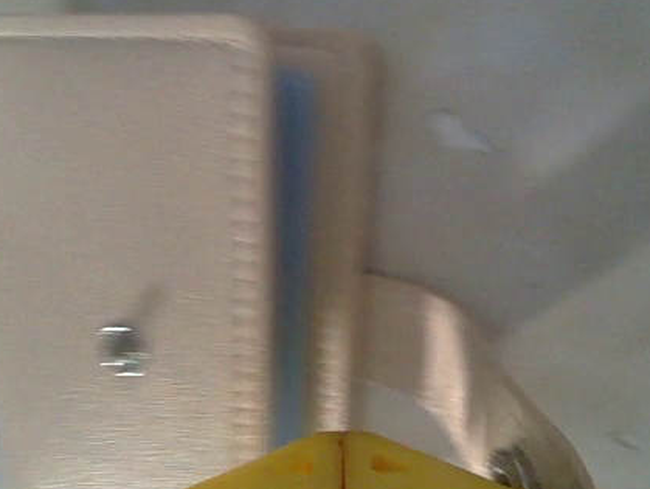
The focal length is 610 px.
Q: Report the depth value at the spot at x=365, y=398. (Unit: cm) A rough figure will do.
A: I'd estimate 12 cm.
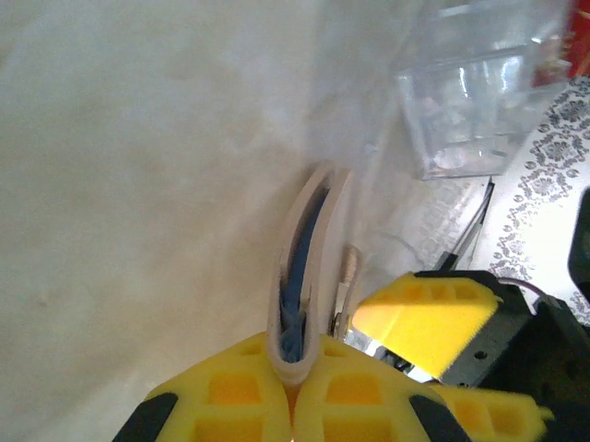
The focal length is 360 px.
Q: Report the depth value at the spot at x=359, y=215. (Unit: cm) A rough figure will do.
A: I'd estimate 18 cm.
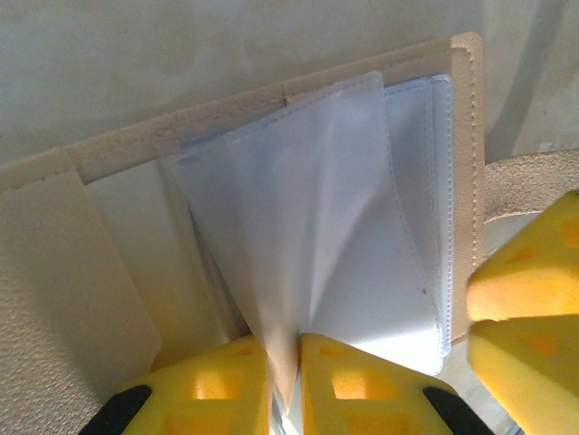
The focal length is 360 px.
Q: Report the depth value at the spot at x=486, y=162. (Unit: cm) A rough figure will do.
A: I'd estimate 12 cm.
